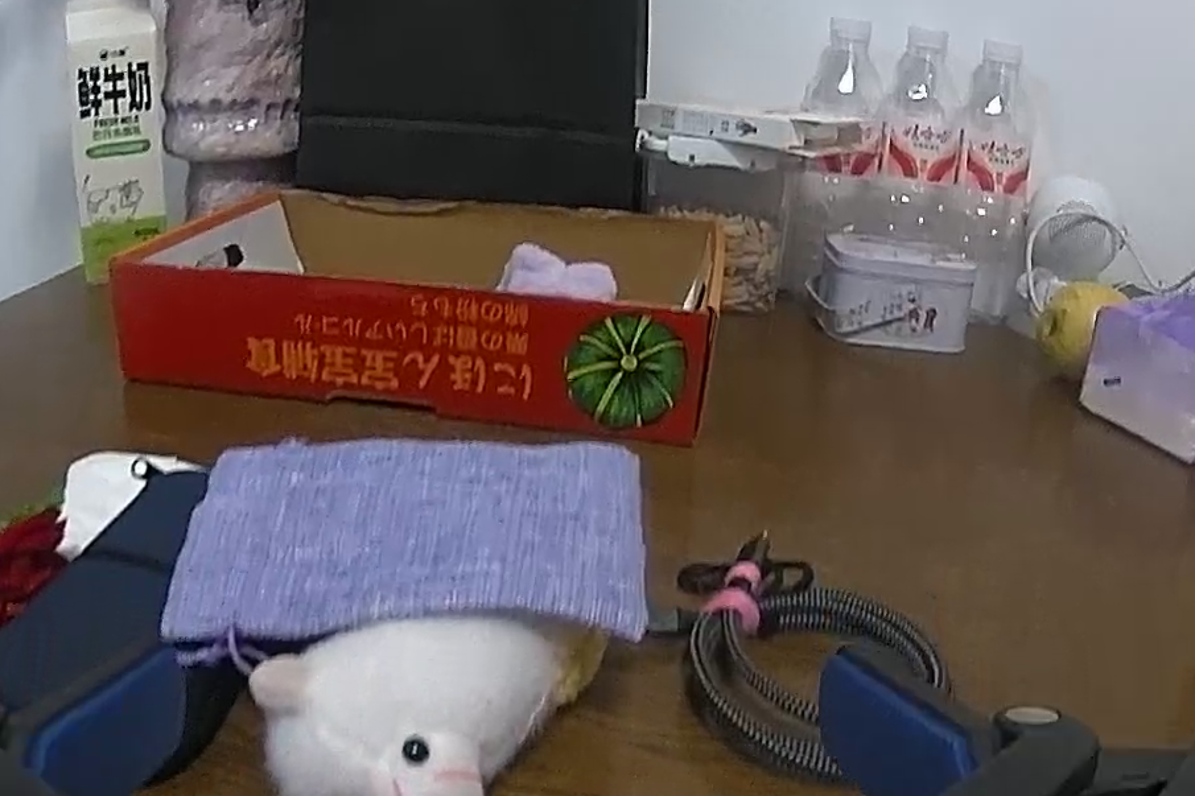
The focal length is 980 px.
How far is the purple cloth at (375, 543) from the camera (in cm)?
29.5
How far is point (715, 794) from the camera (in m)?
0.259
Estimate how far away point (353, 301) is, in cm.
48.3
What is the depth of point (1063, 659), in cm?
31.4
